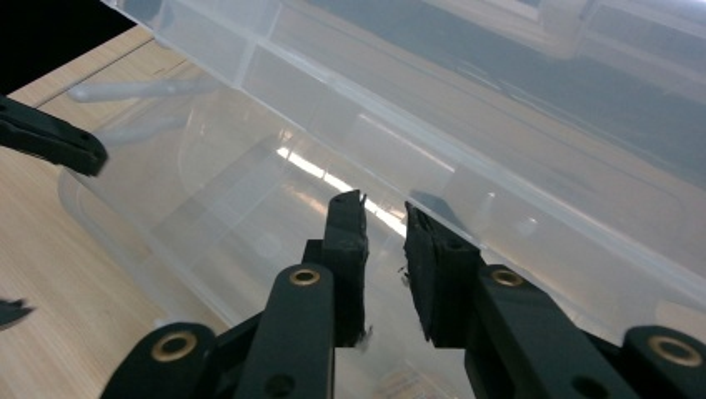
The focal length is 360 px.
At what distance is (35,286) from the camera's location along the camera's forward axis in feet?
0.964

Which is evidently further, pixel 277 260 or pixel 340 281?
pixel 277 260

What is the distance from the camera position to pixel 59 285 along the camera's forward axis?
295mm

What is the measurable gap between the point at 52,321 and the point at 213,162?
0.183 metres

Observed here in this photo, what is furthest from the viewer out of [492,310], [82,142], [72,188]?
[72,188]

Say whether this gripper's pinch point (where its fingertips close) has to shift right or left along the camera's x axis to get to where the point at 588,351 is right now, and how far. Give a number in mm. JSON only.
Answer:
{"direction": "right", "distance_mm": 26}

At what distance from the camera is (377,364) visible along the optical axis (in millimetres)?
265

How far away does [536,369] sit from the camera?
0.050 metres

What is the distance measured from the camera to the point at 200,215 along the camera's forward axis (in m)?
0.331

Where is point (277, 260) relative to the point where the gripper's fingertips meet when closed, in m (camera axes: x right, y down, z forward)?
(-0.073, 0.046, 0.196)

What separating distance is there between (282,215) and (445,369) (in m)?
0.185

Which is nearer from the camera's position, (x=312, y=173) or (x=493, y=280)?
(x=493, y=280)

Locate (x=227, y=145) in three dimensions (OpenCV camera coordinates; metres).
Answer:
(-0.129, -0.055, 0.372)

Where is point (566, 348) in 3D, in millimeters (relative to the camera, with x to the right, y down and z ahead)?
(33, 23, 54)

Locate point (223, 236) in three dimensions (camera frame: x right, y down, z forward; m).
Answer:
(-0.113, 0.033, 0.320)

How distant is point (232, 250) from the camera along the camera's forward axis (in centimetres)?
31.3

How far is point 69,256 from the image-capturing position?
30.7cm

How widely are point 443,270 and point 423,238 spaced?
1.1 cm

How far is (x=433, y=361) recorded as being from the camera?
26.7 centimetres

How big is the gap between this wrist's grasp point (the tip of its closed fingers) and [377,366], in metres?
0.192

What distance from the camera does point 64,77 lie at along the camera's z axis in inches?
16.70

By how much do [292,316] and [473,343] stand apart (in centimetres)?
4.2

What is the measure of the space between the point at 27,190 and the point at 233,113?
0.206 meters

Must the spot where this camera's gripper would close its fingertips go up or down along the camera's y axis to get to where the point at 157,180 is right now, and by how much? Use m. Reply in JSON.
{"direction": "up", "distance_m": 0.025}

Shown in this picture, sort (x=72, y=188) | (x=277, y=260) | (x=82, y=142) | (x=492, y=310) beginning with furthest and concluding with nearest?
(x=72, y=188)
(x=277, y=260)
(x=82, y=142)
(x=492, y=310)

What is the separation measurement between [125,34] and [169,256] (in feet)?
1.112

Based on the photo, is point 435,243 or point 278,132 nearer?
point 435,243
